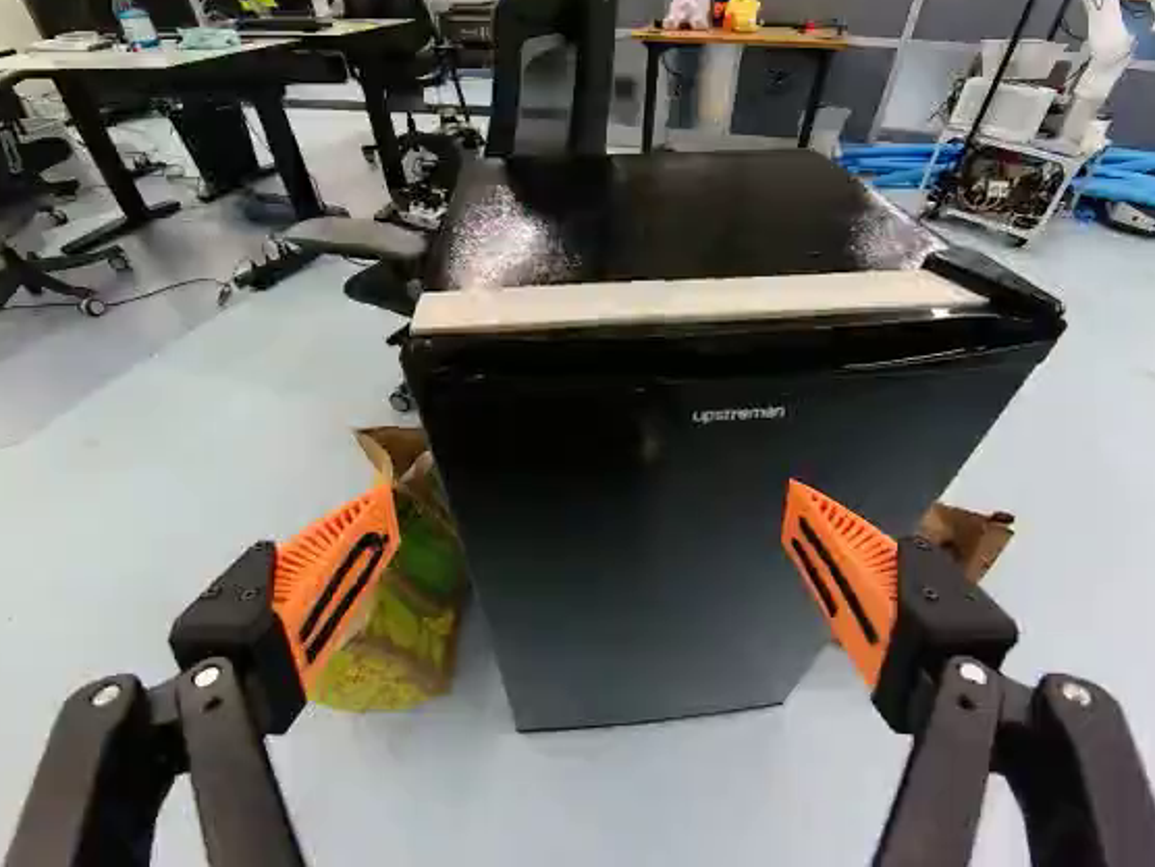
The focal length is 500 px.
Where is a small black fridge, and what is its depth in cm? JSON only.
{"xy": [655, 337], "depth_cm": 33.0}
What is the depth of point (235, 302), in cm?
184.3
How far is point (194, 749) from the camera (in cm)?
8.9
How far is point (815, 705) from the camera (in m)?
0.84
